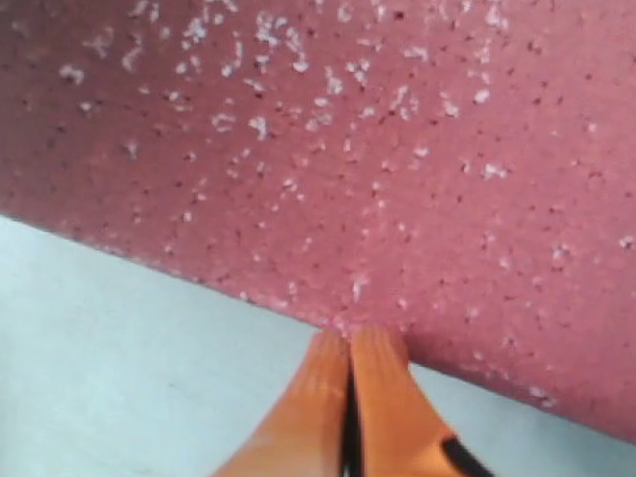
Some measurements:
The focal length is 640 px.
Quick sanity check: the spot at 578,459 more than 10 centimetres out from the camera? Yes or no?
Yes.
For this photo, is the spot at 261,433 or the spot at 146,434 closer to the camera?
The spot at 261,433.
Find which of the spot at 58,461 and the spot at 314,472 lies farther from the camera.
The spot at 58,461.
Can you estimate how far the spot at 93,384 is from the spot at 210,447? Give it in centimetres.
3.9 centimetres.
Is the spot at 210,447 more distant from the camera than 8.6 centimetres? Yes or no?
Yes.
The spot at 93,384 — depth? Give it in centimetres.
19.8 centimetres.
